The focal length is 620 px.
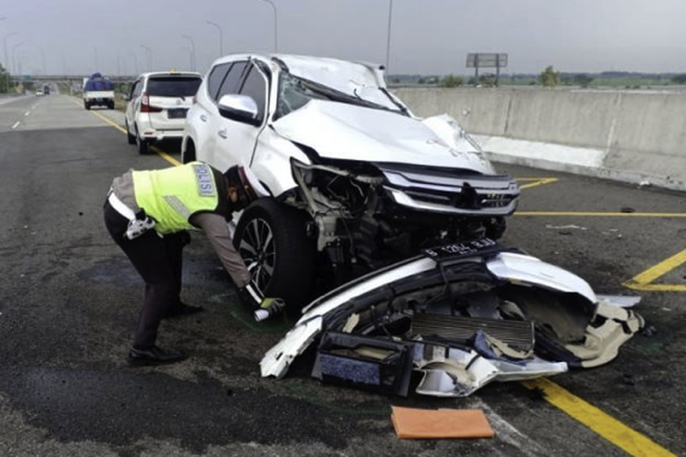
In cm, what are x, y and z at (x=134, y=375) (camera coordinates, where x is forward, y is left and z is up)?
(359, 120, -85)

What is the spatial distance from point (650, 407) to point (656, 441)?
1.14 feet

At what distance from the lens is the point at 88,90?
4047 cm

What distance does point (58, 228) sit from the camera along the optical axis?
7105 mm

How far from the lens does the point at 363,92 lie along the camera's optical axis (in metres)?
5.70

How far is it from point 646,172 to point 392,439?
26.2 feet

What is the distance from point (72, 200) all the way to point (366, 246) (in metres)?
6.18

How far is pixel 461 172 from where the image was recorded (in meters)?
4.11

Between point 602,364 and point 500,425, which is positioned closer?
point 500,425

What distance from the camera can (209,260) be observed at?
19.2ft

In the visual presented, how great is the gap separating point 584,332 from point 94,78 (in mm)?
44055

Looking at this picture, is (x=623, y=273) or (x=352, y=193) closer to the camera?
(x=352, y=193)

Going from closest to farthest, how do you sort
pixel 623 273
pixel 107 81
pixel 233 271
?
pixel 233 271 < pixel 623 273 < pixel 107 81

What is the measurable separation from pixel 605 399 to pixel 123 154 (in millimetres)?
12944

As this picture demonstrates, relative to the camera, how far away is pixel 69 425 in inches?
120

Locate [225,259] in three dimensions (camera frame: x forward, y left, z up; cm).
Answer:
(359, 68, -18)

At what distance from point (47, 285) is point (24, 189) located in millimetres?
5407

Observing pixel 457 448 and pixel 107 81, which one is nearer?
pixel 457 448

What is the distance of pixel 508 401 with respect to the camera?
11.0ft

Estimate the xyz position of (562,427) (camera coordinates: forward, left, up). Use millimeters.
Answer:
(3098, -1097, -992)

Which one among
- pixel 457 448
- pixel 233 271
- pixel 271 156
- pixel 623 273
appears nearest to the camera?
pixel 457 448

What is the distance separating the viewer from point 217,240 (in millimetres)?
3557

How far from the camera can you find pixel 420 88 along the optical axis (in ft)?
52.3
